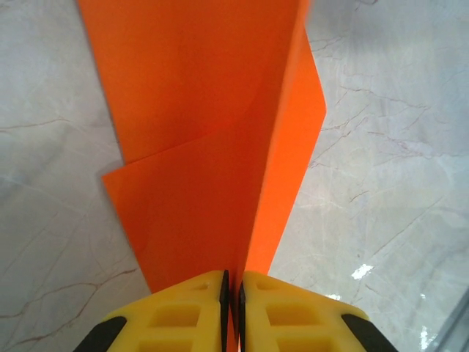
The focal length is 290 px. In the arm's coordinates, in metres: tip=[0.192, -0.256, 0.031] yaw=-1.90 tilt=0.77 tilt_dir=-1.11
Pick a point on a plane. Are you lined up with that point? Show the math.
Plane: at (212, 147)
Where the gripper would land if lowered vertically: (207, 274)
Gap right in the image ~ -0.001 m
Gap up in the image ~ 0.046 m
Image right, in the arm's axes = (cos(yaw), sin(yaw)) = (cos(-1.90), sin(-1.90)) = (-0.323, -0.946)
Image up, in the arm's axes = (-sin(yaw), cos(yaw)) = (0.946, -0.323)
Move = gap right * image right + gap up * image up = -0.001 * (-0.323, -0.946) + 0.046 * (0.946, -0.323) = (0.044, -0.014) m
Goal = tip + move = (0.192, -0.256) + (0.044, -0.014) = (0.236, -0.270) m
Length of the move = sqrt(0.044**2 + (-0.014)**2) = 0.046 m
Lined up (within 0.02 m)? 0.046 >= 0.02, so no
